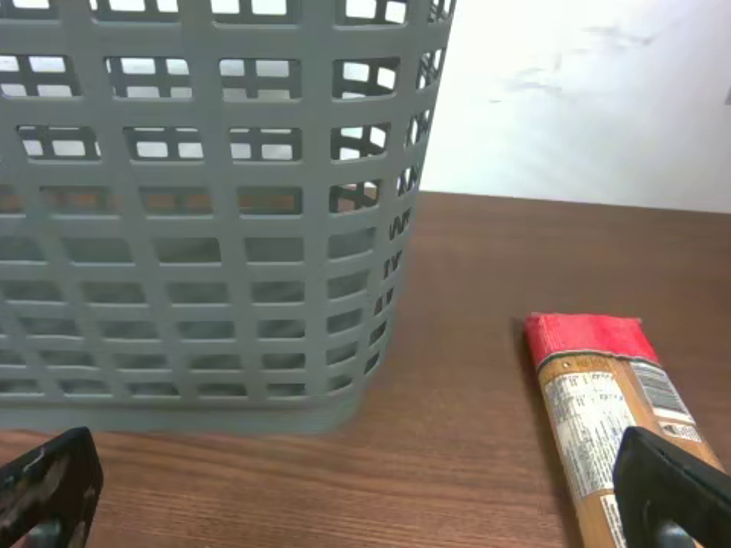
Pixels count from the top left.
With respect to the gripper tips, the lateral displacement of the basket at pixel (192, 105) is 57 mm to the left.
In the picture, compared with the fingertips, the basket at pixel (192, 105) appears higher.
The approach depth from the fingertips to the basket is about 98 mm.
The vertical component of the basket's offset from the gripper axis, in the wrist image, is 54 mm up.
